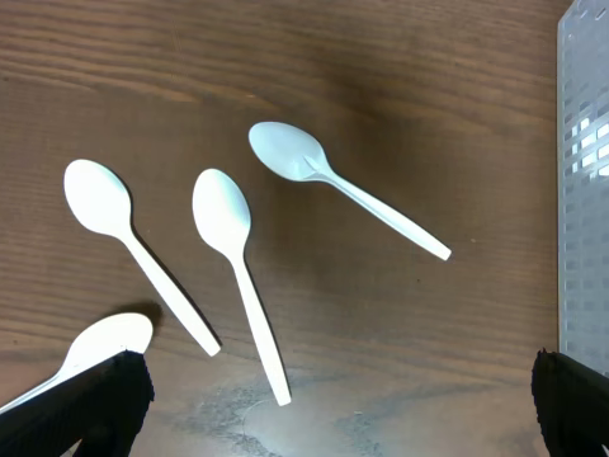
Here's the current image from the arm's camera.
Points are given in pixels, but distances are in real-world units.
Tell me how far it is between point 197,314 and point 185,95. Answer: 15.8 cm
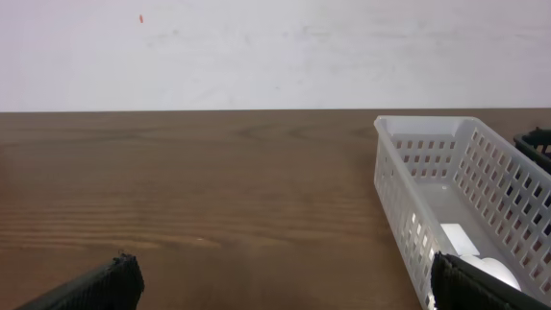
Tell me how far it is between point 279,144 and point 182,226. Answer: 21.3 cm
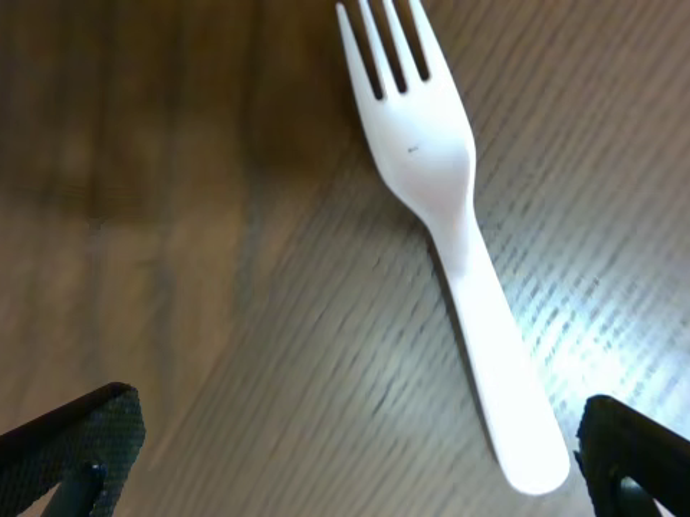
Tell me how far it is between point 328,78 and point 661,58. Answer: 8.6 cm
